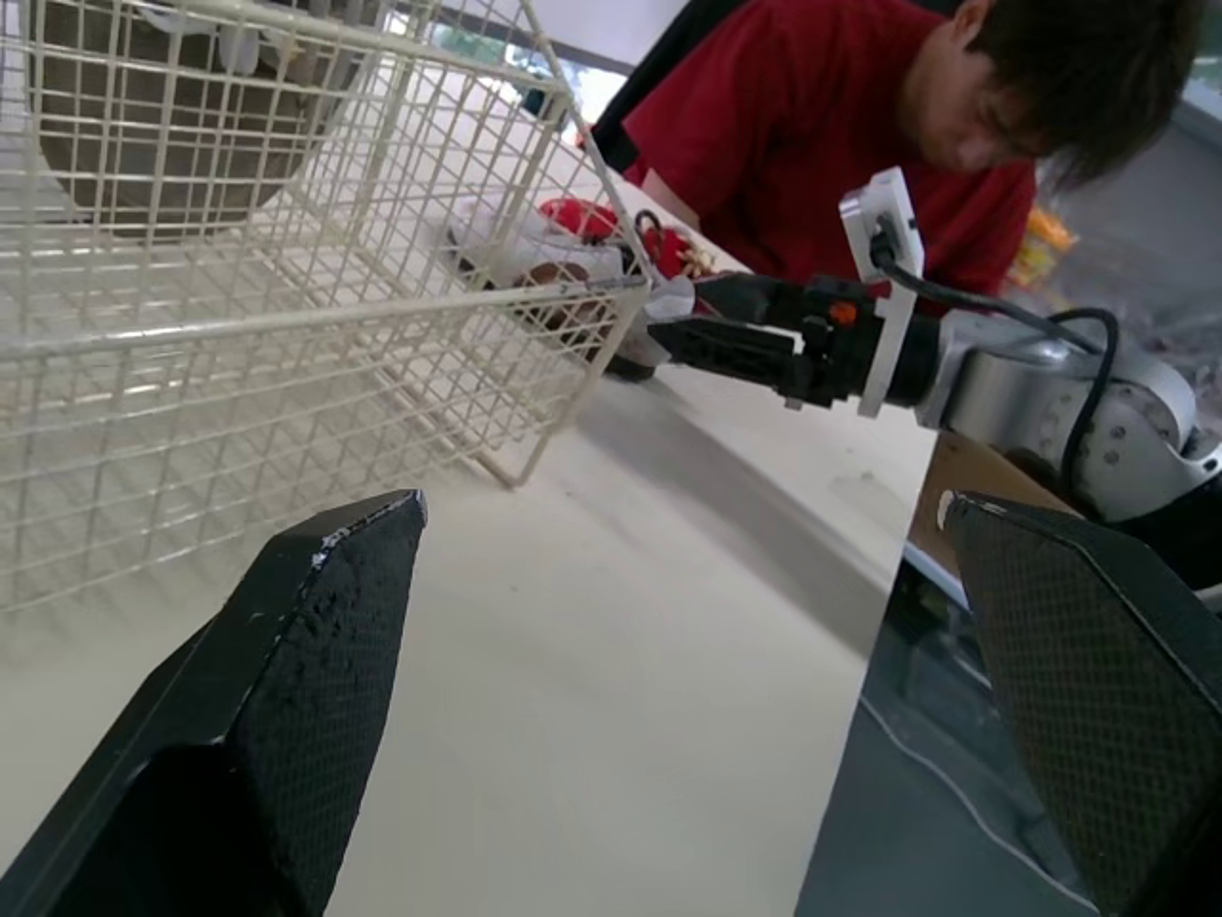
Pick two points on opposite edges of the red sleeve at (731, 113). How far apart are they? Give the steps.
Physical size ≈ 14.8 cm
Edges: (681, 63), (766, 148)
Size in the image = √((766 − 681)² + (148 − 63)²) = 120 px
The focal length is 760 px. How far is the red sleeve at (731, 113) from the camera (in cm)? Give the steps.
Distance = focal length × physical size ÷ size in the image = 760 × 14.8 ÷ 120 = 93.7 cm
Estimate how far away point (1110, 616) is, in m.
0.07
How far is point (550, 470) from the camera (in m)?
0.33
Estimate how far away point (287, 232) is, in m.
0.32
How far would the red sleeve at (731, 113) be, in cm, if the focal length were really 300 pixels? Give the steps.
Distance = focal length × physical size ÷ size in the image = 300 × 14.8 ÷ 120 = 37.0 cm
